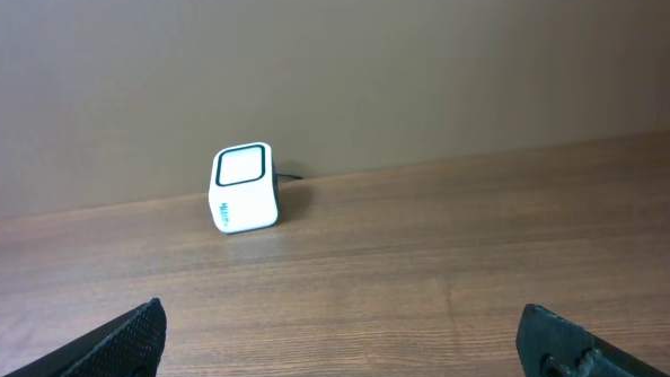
I need the actual distance from point x=492, y=275 to point x=244, y=191, not the on-screen one.

approximately 32.3 centimetres

I need the actual distance from point x=280, y=7 to point x=272, y=325, not the on-screen one.

approximately 42.9 centimetres

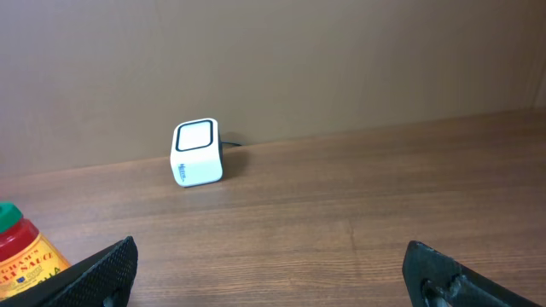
I need the actual distance from point x=195, y=91 to point x=357, y=247, not the on-screen one.

approximately 44.8 centimetres

I need the actual distance from point x=370, y=77 to point x=411, y=28, not the on-screen one.

approximately 11.2 centimetres

